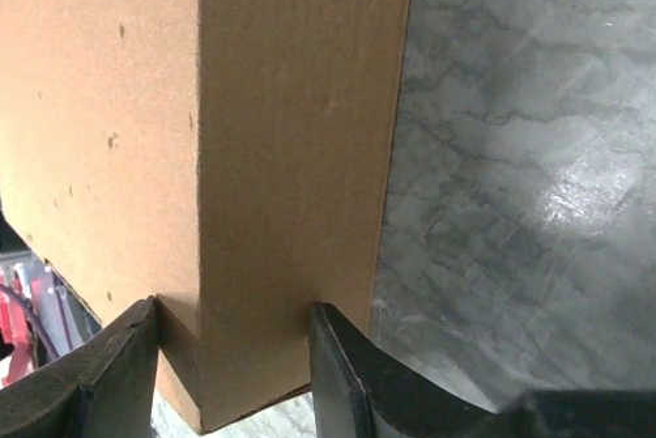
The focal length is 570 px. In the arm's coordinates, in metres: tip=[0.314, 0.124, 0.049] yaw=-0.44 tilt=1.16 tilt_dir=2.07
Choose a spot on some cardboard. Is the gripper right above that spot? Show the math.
Cardboard: pixel (187, 52)
Going straight down, the gripper lands at: (367, 286)
Gap right in the image ≈ 0.017 m (measured parallel to the ground, though from here the point appears left of the landing spot)
Gap up in the image ≈ 0.064 m
Image right, in the arm's axes = (cos(yaw), sin(yaw)) = (cos(-0.44), sin(-0.44)) = (0.905, -0.426)
Image up, in the arm's axes = (-sin(yaw), cos(yaw)) = (0.426, 0.905)
Move = gap right × image right + gap up × image up = 0.017 × (0.905, -0.426) + 0.064 × (0.426, 0.905) = (0.043, 0.051) m
Target = tip + move = (0.314, 0.124) + (0.043, 0.051) = (0.357, 0.175) m
Distance to move = √(0.043² + 0.051²) = 0.067 m
Lined up (within 0.02 m)? 0.067 ≥ 0.02, so no
